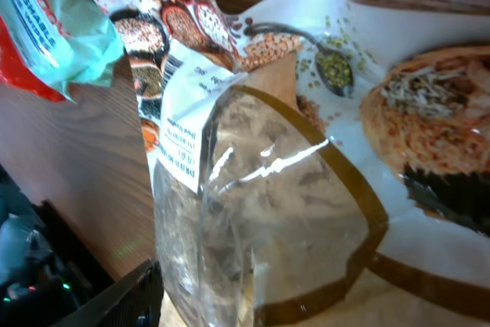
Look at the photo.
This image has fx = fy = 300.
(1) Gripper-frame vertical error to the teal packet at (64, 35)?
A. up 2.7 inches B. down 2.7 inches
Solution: A
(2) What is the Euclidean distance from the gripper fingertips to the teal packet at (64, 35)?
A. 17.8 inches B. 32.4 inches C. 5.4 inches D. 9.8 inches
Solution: C
